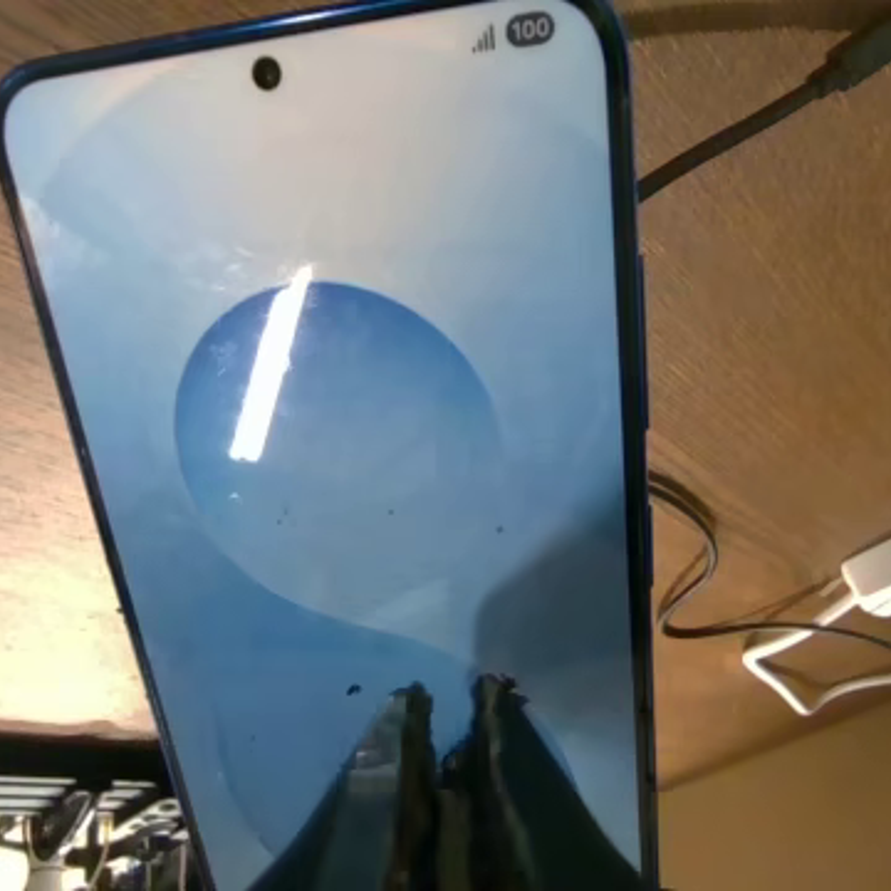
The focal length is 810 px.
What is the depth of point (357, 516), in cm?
10.2
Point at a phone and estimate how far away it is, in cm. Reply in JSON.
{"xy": [320, 189], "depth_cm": 8.5}
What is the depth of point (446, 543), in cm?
10.3
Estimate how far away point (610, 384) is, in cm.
9.3
